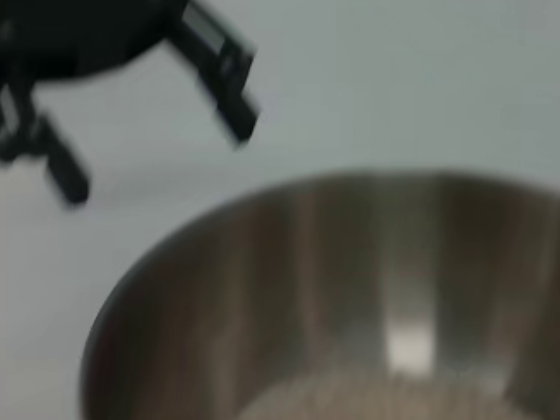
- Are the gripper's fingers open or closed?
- Open
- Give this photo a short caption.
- Black gripper beside a metal bowl
- Between the point at (x=512, y=88) and the point at (x=430, y=371), which is at greater depth?
- the point at (x=512, y=88)
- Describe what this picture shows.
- A blurry view of a black two-fingered gripper near a shiny metal bowl with something pale and beige inside, against a plain light grey surface.
- Estimate depth: the point at (x=497, y=170).
- 57.4 centimetres
- I'd like the distance from the camera to the point at (x=7, y=213).
- 55.4 centimetres
- Can you tell how far the bowl at (x=439, y=270) is from the camera?
- 43.0 centimetres
